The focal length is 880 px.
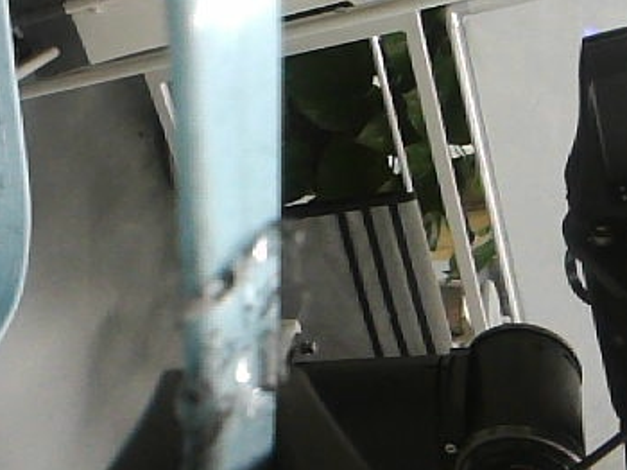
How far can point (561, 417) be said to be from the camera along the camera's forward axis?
449 mm

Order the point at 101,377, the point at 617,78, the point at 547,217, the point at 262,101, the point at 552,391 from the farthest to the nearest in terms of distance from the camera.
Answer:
the point at 101,377 → the point at 547,217 → the point at 552,391 → the point at 617,78 → the point at 262,101

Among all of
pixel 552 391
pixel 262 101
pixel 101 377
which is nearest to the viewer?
pixel 262 101

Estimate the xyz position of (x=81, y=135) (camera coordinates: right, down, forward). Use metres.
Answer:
(-0.437, -0.187, 1.632)

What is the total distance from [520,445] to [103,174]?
1.37 metres

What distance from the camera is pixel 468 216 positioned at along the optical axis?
126.8 cm

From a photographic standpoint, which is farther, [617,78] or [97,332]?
[97,332]

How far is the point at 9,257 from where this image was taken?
293mm

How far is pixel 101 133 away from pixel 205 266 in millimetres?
1685

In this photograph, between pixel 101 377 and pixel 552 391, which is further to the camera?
pixel 101 377

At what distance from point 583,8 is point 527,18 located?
0.06 m

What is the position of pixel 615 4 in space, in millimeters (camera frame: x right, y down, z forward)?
(349, -269, 1065)

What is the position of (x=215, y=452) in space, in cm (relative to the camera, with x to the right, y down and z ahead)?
(-1.0, 2.2, 8.9)

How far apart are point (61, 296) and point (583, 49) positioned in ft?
4.26

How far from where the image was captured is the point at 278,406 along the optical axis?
0.11 metres

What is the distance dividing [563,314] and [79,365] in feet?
2.69

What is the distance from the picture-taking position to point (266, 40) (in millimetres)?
78

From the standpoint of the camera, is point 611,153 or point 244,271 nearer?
point 244,271

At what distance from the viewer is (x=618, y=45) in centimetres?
36.4

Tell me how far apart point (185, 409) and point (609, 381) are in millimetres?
383

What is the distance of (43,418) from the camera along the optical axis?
56.98 inches

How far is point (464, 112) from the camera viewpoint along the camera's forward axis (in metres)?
1.18

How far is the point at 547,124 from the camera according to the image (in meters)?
1.15
